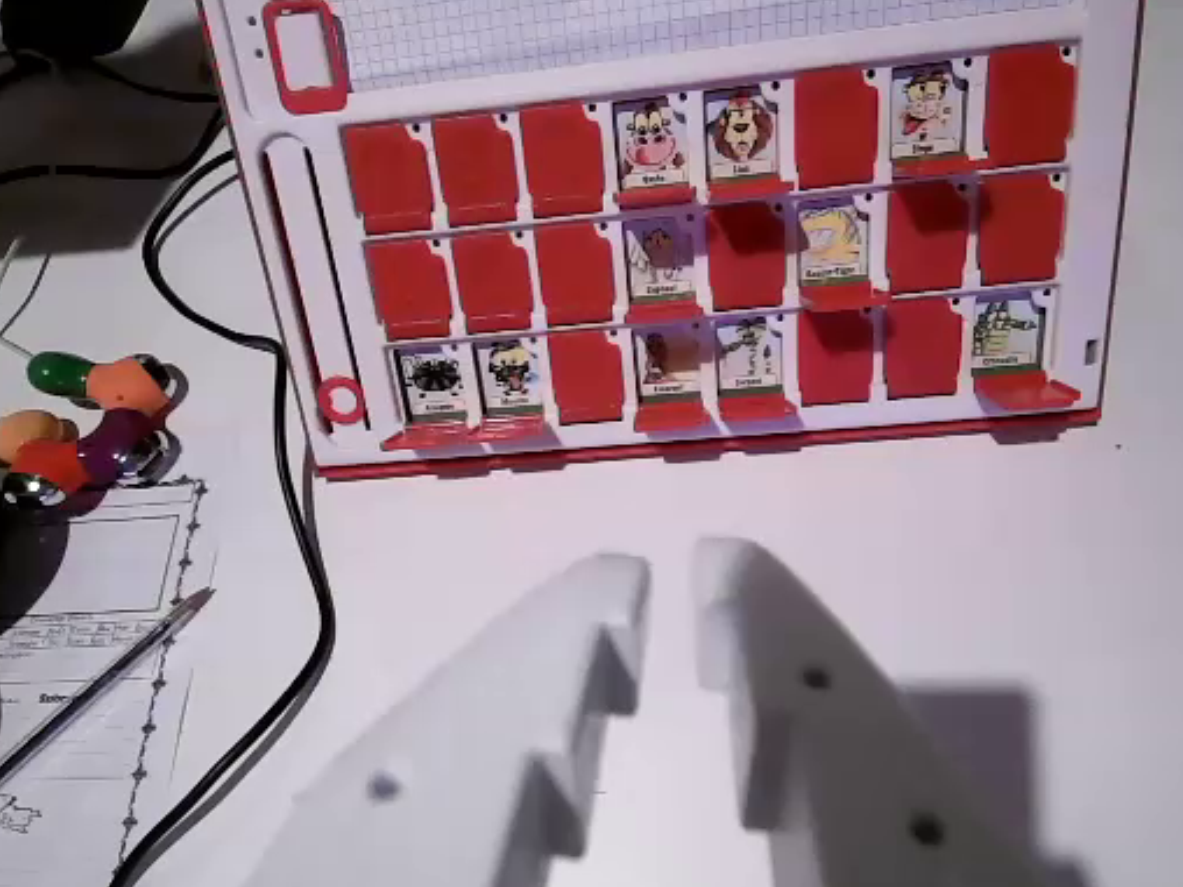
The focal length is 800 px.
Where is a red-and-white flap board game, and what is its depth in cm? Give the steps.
Location: (669, 208)
Endpoints: (252, 214), (1118, 214)
Span in the image = 1118 − 252 = 866 px
Real span ≈ 30.7 cm
Depth = focal length × real span ÷ span in the image = 800 × 30.7 ÷ 866 = 28.4 cm
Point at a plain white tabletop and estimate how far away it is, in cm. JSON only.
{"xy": [1158, 650], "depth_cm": 27.3}
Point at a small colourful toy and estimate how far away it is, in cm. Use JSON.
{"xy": [115, 443], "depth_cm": 34.0}
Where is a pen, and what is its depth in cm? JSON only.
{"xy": [52, 732], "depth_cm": 30.9}
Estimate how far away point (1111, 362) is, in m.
0.32
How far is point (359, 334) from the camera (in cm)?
31.0
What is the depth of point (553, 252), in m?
0.29
